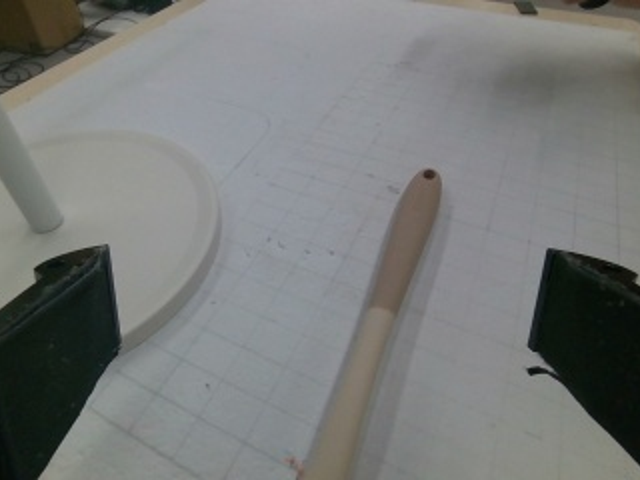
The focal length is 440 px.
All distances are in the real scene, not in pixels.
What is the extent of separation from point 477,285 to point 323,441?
124 millimetres

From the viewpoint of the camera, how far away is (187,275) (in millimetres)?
230

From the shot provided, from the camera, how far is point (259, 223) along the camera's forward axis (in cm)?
27.6

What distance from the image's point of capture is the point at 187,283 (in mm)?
228

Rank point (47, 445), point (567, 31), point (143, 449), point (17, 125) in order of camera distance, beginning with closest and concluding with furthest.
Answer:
point (47, 445), point (143, 449), point (17, 125), point (567, 31)

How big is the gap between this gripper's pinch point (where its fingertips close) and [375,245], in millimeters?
157

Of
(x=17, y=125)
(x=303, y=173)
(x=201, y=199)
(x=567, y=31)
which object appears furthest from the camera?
(x=567, y=31)

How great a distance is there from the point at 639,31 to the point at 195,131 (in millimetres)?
510

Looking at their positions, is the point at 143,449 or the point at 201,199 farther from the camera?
the point at 201,199

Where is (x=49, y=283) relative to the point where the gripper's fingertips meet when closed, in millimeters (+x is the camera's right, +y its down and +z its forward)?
(-45, 0, -45)

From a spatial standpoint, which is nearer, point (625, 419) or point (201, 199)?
point (625, 419)

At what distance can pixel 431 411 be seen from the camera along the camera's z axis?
0.20 metres

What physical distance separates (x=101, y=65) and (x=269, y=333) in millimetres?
369

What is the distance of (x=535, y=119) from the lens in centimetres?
37.9

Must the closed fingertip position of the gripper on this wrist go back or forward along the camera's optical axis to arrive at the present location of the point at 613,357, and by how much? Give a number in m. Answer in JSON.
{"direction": "back", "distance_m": 0.034}

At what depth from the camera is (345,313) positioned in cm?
23.2

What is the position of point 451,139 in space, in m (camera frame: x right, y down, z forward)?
(0.102, -0.080, 0.352)

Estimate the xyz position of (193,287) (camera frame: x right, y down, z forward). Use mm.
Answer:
(-70, 26, 232)

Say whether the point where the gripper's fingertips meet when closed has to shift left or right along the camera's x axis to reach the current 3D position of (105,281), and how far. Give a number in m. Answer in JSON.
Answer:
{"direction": "left", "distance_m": 0.042}

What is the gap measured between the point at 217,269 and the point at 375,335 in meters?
0.10

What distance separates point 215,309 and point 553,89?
0.37m

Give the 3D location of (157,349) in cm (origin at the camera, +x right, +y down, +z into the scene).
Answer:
(-8.2, 5.4, 21.0)

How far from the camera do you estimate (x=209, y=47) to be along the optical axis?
0.47 m

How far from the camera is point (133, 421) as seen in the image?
0.18 metres

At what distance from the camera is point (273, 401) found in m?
0.20

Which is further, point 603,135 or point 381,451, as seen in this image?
point 603,135

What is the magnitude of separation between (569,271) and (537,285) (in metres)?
0.18
